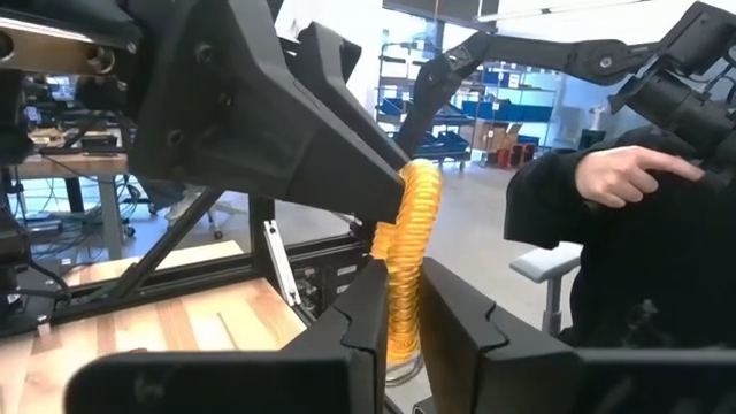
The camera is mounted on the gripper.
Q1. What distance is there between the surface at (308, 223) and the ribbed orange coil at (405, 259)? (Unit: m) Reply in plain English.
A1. About 3.203 metres.

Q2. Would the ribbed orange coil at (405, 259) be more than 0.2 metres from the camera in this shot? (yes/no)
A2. no

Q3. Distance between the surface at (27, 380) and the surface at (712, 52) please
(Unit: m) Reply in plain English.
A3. roughly 0.785 metres

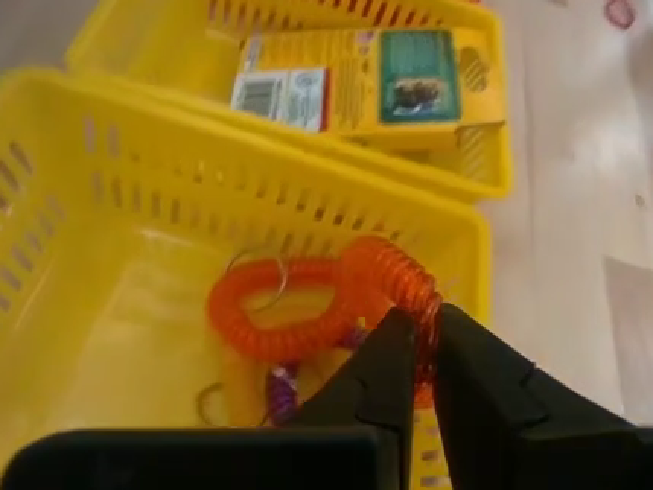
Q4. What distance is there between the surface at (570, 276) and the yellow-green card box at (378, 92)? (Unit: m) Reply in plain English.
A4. About 0.131 metres.

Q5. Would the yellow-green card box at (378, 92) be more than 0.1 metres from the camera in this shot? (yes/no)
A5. yes

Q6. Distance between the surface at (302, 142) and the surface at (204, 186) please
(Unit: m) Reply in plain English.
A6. roughly 0.039 metres

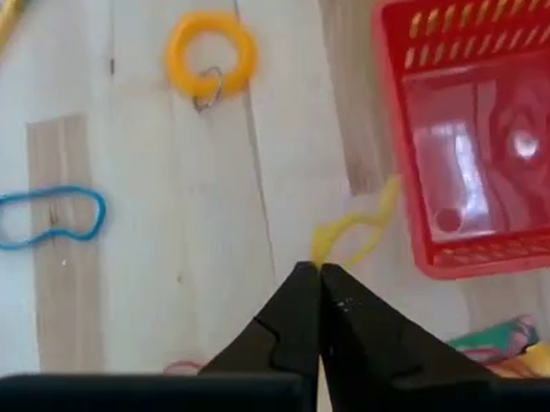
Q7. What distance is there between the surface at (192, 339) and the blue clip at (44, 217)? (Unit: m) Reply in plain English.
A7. About 0.108 metres.

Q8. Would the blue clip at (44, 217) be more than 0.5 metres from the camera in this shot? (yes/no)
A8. no

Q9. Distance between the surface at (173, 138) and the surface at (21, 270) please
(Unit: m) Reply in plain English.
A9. roughly 0.111 metres

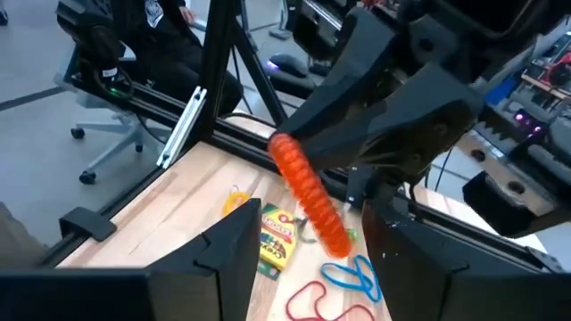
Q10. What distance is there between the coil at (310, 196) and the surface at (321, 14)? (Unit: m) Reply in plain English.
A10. About 0.128 metres.

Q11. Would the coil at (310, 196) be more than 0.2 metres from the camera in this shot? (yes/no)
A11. no

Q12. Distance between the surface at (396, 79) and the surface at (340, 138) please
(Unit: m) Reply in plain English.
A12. roughly 0.056 metres

